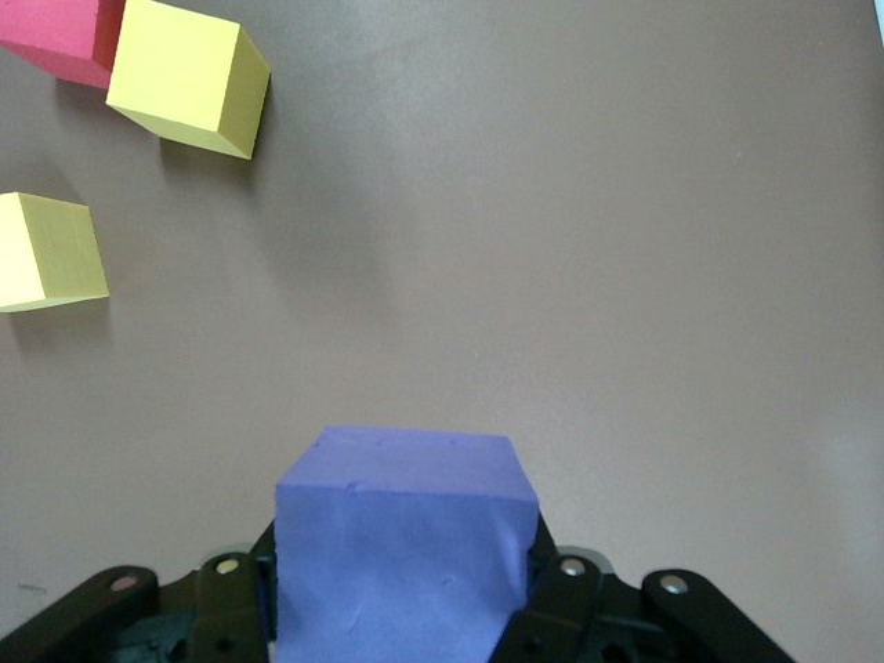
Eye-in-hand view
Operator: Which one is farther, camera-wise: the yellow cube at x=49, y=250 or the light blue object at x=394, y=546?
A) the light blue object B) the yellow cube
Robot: B
